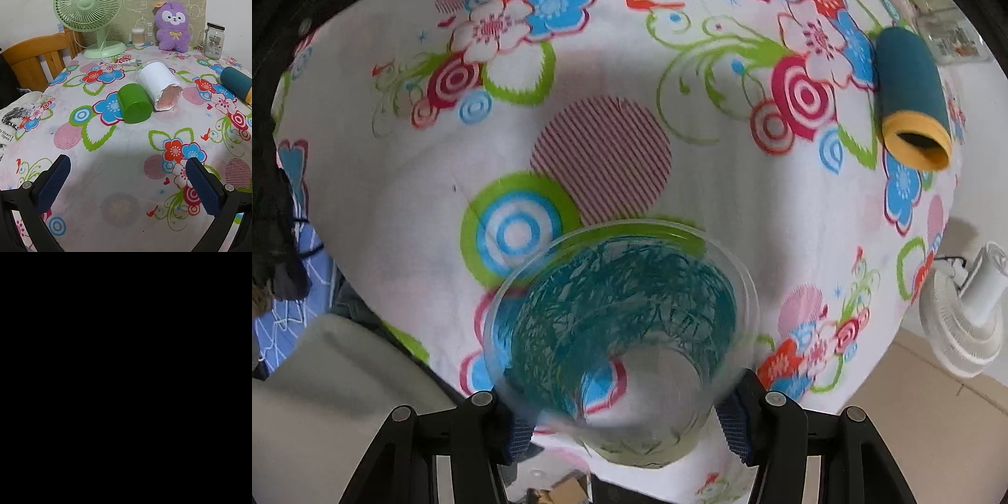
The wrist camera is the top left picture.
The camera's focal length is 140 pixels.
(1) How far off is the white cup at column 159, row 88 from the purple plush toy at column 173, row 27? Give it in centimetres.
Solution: About 38.5 centimetres apart.
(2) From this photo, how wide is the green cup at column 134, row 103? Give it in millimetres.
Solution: Approximately 49 millimetres.
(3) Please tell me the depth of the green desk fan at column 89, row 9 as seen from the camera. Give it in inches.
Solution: Maybe 12.4 inches.
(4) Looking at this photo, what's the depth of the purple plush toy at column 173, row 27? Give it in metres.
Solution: The purple plush toy at column 173, row 27 sits about 0.431 metres away.
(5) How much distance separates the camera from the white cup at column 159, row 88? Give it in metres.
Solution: I'd say 0.219 metres.
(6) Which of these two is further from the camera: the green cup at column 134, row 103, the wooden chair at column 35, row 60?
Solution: Farther: the wooden chair
